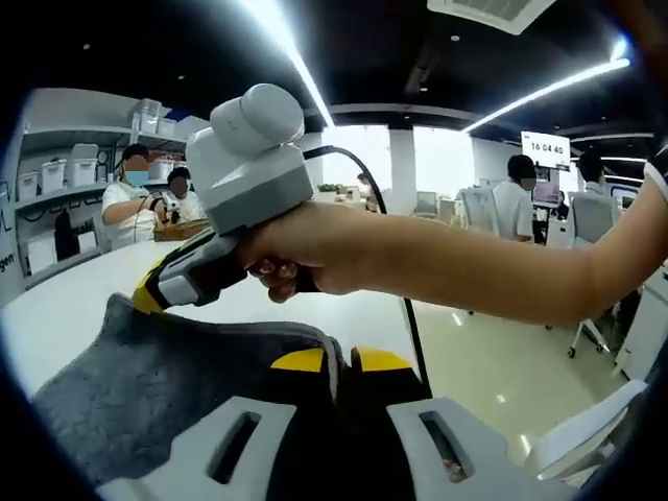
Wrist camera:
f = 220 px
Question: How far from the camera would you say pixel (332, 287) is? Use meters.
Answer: 0.14

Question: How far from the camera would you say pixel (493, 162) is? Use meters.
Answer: 4.73

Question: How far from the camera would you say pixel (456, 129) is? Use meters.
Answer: 4.68

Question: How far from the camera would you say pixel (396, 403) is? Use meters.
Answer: 0.06

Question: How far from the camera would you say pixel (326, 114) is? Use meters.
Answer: 4.06

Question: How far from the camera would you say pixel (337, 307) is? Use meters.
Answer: 0.26

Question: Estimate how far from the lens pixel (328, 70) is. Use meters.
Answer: 2.91

